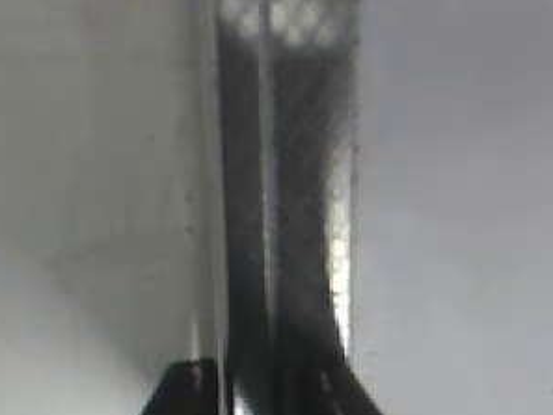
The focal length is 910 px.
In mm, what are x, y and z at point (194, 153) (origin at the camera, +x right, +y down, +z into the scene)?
(-10, -7, 114)

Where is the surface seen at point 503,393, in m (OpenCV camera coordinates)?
(0.034, 0.028, 0.141)

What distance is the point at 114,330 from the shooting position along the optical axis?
127 millimetres

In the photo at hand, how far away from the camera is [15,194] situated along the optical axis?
117mm

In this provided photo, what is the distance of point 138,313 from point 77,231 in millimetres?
15

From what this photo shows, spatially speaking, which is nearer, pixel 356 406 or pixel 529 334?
pixel 356 406

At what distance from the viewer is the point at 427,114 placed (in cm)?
11.7

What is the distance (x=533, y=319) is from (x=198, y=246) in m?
0.049

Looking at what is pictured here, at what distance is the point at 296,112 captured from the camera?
0.346 ft

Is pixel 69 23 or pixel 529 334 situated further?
pixel 529 334

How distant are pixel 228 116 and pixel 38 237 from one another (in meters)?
0.033

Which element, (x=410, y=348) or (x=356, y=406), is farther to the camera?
(x=410, y=348)

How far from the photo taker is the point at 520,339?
5.28 inches

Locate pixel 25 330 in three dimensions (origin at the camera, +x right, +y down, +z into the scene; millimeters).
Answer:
(-35, 17, 125)

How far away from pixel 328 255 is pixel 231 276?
0.012 m

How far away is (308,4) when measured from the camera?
0.102 metres

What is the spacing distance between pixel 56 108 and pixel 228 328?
0.035 metres

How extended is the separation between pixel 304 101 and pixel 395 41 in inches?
0.65

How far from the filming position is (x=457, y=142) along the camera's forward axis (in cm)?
11.9

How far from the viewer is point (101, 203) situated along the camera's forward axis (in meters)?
0.116

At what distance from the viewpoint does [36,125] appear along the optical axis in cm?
11.1
